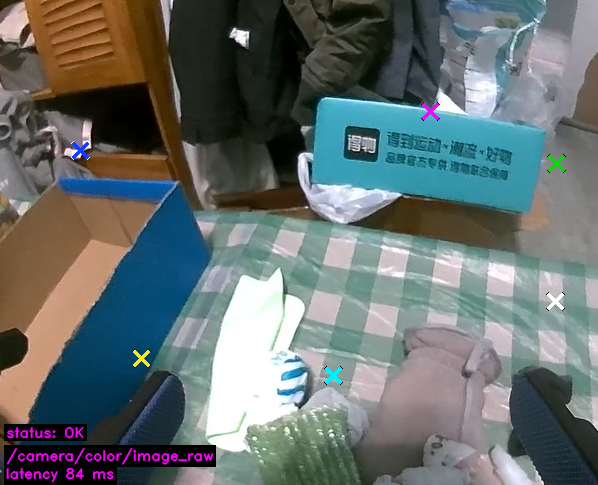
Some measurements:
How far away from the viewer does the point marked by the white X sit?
34.9 cm.

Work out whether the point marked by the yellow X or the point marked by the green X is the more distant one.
The point marked by the green X.

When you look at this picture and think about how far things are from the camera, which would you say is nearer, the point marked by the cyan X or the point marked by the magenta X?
The point marked by the cyan X.

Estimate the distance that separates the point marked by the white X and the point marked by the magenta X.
31.2 cm.

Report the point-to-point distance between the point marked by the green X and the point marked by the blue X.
155.7 cm.

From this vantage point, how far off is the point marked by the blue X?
101.9 cm.

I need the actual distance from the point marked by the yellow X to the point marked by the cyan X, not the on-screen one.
18.2 cm.

